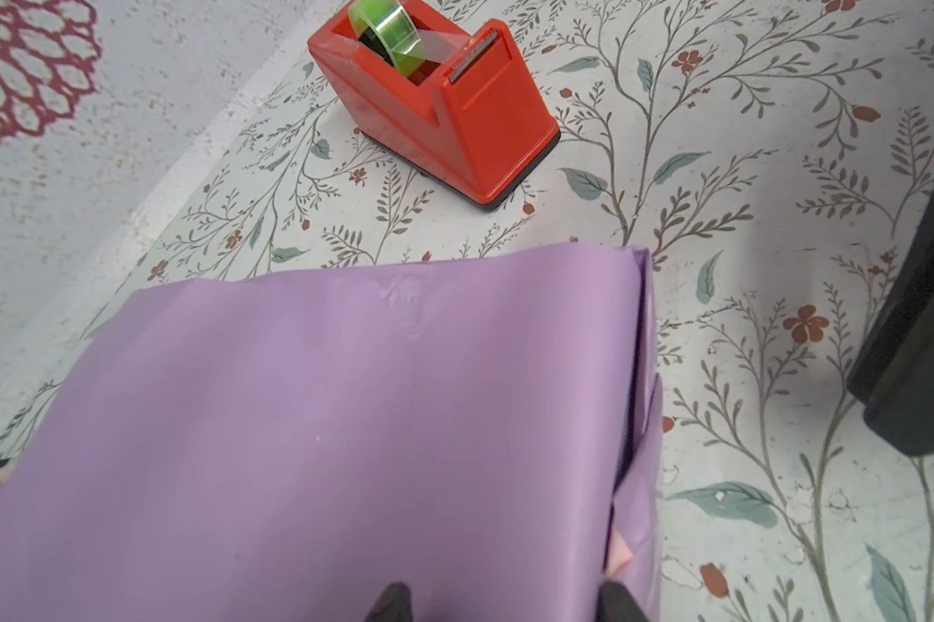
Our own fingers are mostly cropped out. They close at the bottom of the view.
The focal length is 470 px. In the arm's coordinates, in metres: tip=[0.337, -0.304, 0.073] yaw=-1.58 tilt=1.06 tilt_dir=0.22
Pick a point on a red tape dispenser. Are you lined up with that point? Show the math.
Red tape dispenser: pixel (435, 89)
Where the gripper would land, going straight down: (506, 612)
Error right in the picture ~ -0.037 m
Error up in the picture ~ 0.197 m
Picture right, in the arm's axes = (cos(yaw), sin(yaw)) = (cos(-1.58), sin(-1.58)) = (-0.009, -1.000)
Picture up, in the arm's axes = (-sin(yaw), cos(yaw)) = (1.000, -0.009)
Move = error right * picture right + error up * picture up = -0.037 * (-0.009, -1.000) + 0.197 * (1.000, -0.009) = (0.197, 0.035) m
New position = tip + move = (0.337, -0.304) + (0.197, 0.035) = (0.534, -0.269) m
Distance to move = sqrt(0.197**2 + 0.035**2) = 0.200 m
Lined up (within 0.02 m)? 0.200 >= 0.02, so no
